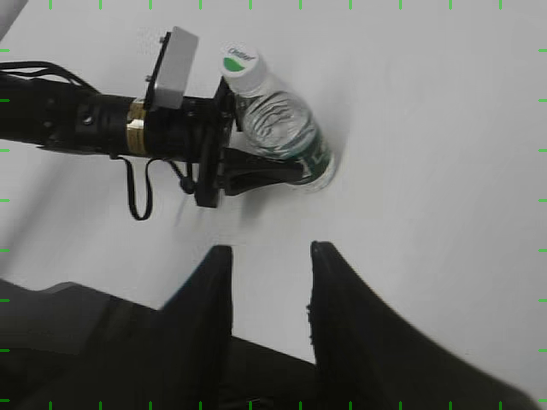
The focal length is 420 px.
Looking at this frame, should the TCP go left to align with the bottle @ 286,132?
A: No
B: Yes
A
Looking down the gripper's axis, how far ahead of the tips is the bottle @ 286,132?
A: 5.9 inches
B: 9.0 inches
B
